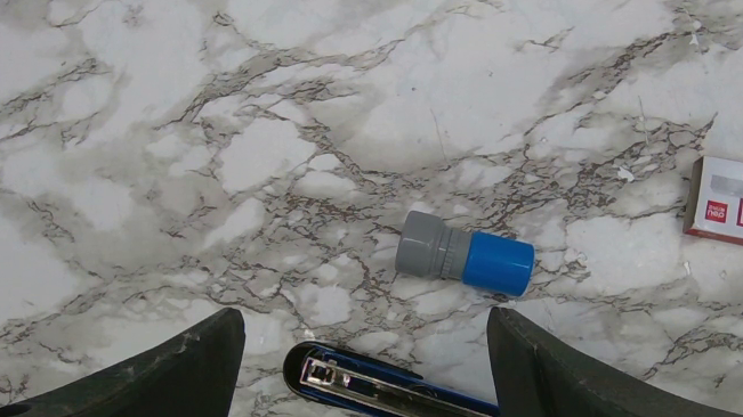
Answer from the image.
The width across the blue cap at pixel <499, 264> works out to 3.1 cm.
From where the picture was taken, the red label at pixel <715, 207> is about 24.2 cm away.
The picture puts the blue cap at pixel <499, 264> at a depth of 23.7 cm.
